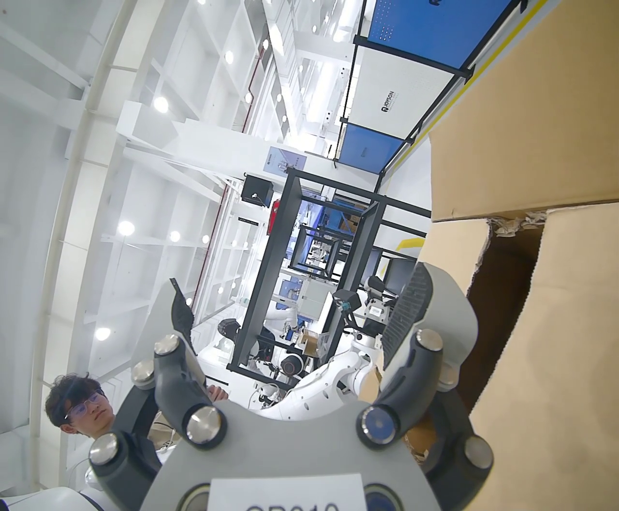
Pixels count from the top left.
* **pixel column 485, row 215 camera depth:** 20.9cm
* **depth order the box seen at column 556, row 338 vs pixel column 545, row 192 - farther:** pixel column 545, row 192
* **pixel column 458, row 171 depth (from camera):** 24.7cm
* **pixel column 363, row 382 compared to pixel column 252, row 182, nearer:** pixel column 363, row 382
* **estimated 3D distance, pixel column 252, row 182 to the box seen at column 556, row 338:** 376.1cm
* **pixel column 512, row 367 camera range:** 14.5cm
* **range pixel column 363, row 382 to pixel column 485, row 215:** 40.0cm
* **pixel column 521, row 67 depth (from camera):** 14.8cm
